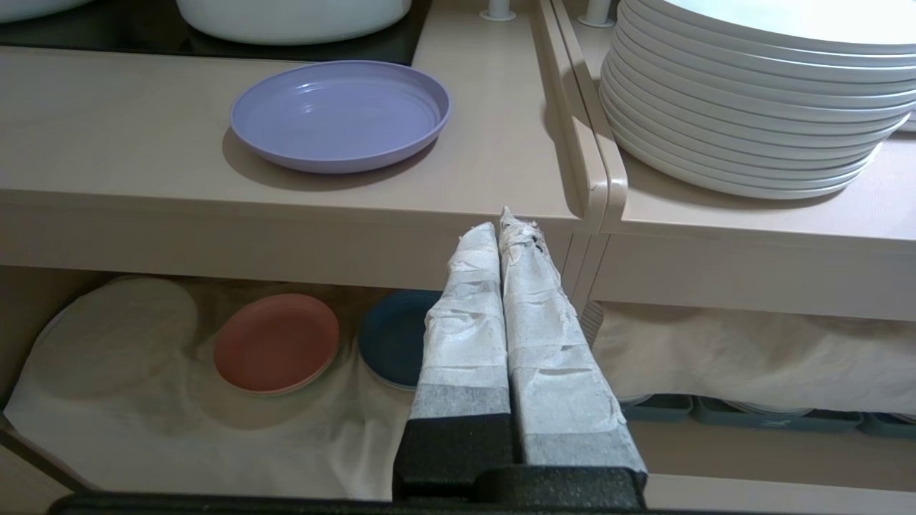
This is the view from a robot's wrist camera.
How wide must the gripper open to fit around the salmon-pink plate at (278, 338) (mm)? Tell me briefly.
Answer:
About 194 mm across.
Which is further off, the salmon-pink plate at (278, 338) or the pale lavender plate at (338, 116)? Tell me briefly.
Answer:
The salmon-pink plate is farther.
